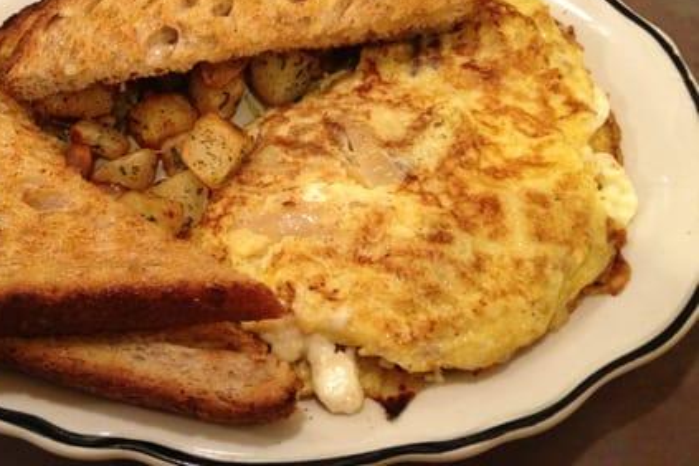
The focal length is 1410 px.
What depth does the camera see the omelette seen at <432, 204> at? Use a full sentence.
The distance from the camera to the omelette seen at <432, 204> is 14.7 inches.
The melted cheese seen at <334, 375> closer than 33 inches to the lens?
yes
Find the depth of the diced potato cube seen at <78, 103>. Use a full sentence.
The distance between the lens and the diced potato cube seen at <78, 103> is 16.5 inches.
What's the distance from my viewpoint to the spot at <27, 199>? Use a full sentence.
Measured from the camera, the spot at <27, 199> is 15.1 inches away.
